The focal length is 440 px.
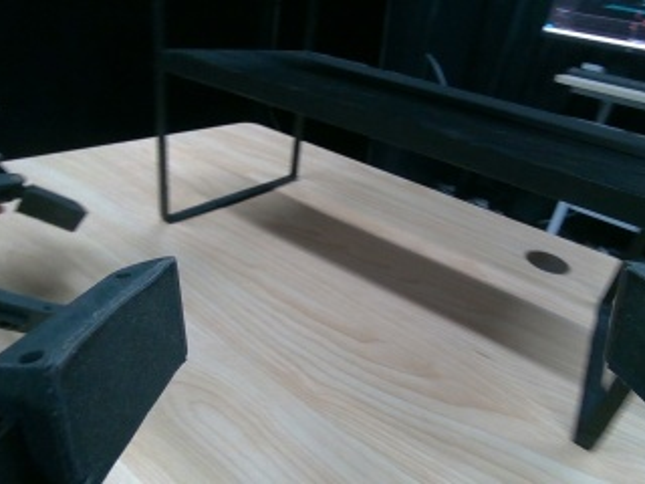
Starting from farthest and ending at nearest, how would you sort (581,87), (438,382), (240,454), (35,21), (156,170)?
1. (581,87)
2. (35,21)
3. (156,170)
4. (438,382)
5. (240,454)

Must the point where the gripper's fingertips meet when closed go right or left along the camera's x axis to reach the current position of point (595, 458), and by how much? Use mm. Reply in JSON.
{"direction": "right", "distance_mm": 123}

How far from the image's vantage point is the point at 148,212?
1.239 feet

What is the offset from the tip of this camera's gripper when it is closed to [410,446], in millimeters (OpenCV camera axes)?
(26, 93, 99)

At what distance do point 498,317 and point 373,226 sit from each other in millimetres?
144

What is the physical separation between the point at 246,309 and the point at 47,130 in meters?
0.85

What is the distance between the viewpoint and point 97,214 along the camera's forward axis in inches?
14.41

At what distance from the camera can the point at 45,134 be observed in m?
0.92

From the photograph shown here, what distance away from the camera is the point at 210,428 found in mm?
209

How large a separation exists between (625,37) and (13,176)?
5.769 ft

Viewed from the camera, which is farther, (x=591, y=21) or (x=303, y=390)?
(x=591, y=21)

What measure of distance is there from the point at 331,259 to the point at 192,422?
17.0 centimetres

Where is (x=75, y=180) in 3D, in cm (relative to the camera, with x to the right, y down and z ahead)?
(-22.3, -5.6, 41.4)

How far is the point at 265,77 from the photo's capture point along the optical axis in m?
0.28

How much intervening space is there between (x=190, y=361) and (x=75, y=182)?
25.3 cm

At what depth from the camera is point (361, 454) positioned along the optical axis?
0.671 ft

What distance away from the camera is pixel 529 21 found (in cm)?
157.9

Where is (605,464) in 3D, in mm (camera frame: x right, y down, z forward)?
(144, 113, 211)

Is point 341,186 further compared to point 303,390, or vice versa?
point 341,186

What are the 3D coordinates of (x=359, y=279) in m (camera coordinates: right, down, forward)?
(0.029, 0.028, 0.330)

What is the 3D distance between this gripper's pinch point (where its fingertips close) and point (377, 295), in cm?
20.8

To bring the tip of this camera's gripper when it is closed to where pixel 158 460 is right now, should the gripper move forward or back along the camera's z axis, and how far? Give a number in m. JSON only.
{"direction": "forward", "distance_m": 0.082}

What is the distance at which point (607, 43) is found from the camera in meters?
1.42

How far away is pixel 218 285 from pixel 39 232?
14.4 cm

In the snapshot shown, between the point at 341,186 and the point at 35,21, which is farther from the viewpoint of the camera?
the point at 35,21

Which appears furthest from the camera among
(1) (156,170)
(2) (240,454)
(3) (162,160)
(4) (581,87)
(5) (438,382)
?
(4) (581,87)

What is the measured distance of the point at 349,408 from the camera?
0.745ft
